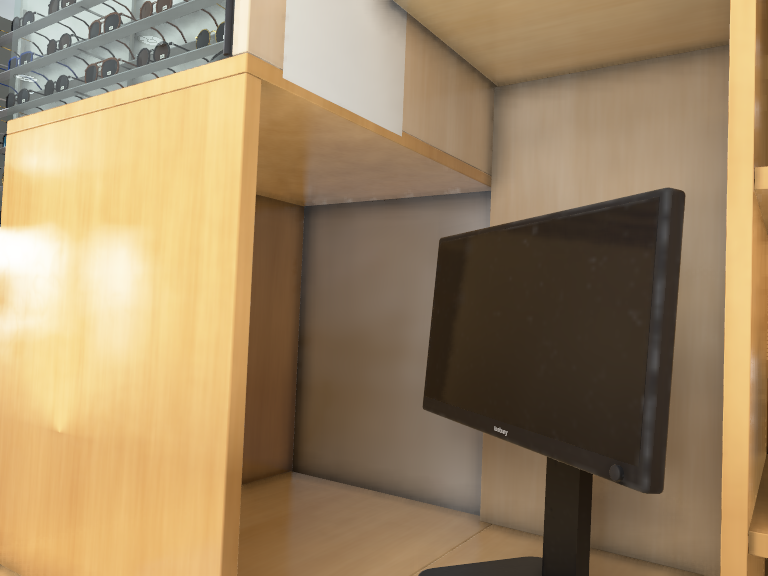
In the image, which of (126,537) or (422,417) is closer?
(126,537)

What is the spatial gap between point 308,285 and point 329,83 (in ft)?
2.022

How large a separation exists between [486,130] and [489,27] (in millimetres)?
198

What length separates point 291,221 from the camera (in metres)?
1.188

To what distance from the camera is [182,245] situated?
571mm

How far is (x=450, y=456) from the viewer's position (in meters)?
1.014

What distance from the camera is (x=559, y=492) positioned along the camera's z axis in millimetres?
708

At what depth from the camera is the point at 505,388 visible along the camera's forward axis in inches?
26.76

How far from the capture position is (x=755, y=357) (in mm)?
525

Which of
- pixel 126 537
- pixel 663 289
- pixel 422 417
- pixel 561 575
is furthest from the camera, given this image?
pixel 422 417

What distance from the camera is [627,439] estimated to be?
0.505m

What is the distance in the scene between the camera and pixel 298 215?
1204 millimetres

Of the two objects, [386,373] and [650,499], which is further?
[386,373]

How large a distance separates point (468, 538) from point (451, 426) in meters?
0.191

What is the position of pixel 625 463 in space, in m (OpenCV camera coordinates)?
(0.198, 0.144, 0.504)

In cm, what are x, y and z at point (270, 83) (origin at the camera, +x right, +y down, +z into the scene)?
(-10.4, -18.8, 56.3)

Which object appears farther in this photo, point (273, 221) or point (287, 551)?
point (273, 221)

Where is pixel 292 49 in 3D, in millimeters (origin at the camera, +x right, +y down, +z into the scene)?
(-87, -227, 585)

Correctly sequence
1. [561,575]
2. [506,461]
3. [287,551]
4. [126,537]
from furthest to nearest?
1. [506,461]
2. [287,551]
3. [561,575]
4. [126,537]

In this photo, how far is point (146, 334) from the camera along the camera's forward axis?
59.4 centimetres

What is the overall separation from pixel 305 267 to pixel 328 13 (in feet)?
2.095

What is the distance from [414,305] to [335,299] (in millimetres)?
175

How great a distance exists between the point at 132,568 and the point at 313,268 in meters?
0.695
